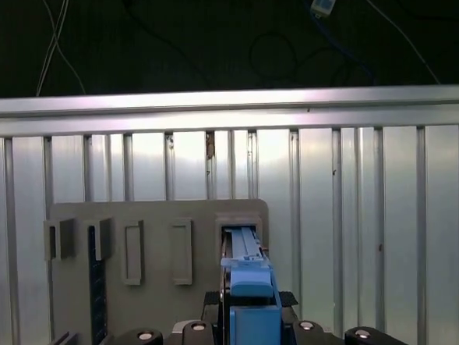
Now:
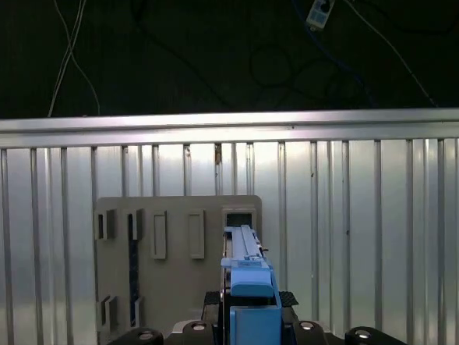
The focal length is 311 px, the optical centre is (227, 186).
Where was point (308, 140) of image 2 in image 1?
[329, 127]
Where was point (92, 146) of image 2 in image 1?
[45, 136]
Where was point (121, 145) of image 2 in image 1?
[83, 134]
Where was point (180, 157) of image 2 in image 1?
[160, 150]
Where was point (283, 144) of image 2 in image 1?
[295, 133]
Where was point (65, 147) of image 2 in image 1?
[9, 137]
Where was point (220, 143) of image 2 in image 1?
[212, 130]
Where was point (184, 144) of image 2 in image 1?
[165, 132]
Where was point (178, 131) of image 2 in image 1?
[158, 116]
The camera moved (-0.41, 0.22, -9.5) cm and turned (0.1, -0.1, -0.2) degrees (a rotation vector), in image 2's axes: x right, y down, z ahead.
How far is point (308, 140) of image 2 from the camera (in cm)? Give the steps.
Match in image 1: (329, 127)
Lens distortion: small
Corrected for the turn = (329, 127) rotated by (-0.1, 0.1, 0.2) degrees = (330, 128)
Disparity in x = 330 - 308 = 22 px
Pixels from centre = 330 - 227 = 103 px
Depth = (focal length * move right - pixels from centre * move ahead) / disparity = (311 * (-0.41) - 103 * (-9.5)) / 22 = (-127.51 - (-978.5)) / 22 = 850.99 / 22 = 38.7 cm
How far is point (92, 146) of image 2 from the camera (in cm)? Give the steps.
Match in image 1: (45, 136)
Lens distortion: small
Corrected for the turn = (45, 136) rotated by (-0.1, 0.1, 0.2) degrees = (46, 136)
Disparity in x = 46 - 92 = -46 px
Pixels from centre = 46 - 227 = -181 px
Depth = (focal length * move right - pixels from centre * move ahead) / disparity = (311 * (-0.41) - (-181) * (-9.5)) / (-46) = (-127.51 - 1719.5) / (-46) = -1847.01 / (-46) = 40.2 cm
